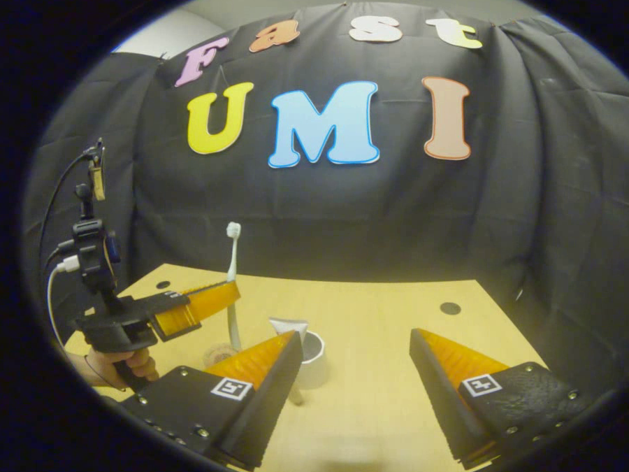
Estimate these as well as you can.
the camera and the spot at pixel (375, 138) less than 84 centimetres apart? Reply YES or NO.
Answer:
YES
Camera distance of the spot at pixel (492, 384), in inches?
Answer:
1.9
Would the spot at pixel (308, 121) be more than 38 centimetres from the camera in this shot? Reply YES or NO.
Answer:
YES
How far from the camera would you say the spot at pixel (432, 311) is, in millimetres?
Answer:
449
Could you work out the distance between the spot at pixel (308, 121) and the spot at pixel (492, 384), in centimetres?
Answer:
75.9
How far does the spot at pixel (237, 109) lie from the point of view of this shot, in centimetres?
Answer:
69.3
